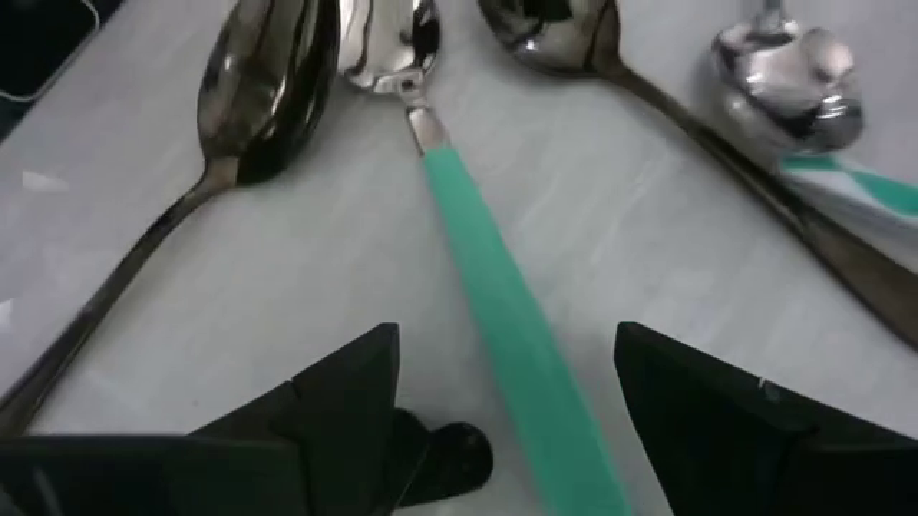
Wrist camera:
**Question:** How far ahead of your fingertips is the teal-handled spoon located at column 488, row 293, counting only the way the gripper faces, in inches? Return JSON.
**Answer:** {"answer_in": 0.8}

